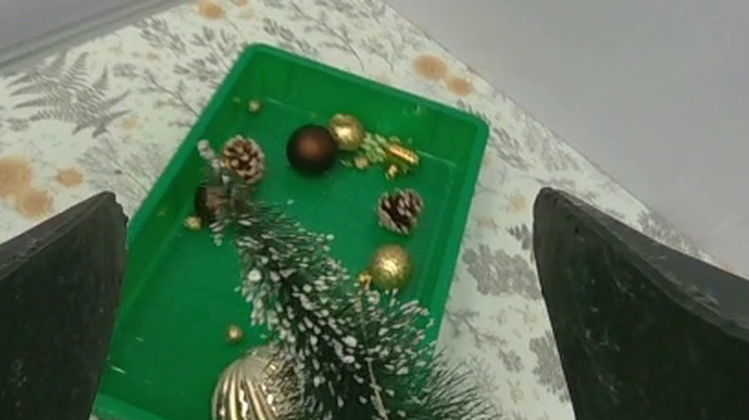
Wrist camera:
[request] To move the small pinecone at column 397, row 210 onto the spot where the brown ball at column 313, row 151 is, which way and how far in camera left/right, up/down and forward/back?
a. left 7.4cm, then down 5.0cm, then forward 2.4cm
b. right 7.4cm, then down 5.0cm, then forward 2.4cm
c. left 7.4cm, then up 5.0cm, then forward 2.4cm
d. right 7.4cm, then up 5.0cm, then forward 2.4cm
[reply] c
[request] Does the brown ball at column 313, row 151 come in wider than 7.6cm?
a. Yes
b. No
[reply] b
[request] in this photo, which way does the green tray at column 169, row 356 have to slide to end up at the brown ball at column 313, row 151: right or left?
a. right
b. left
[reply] a
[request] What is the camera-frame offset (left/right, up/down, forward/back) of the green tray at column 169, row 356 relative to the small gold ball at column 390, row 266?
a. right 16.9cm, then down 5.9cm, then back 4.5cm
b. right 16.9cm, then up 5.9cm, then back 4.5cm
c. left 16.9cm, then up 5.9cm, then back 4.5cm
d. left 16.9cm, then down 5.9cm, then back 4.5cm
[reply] d
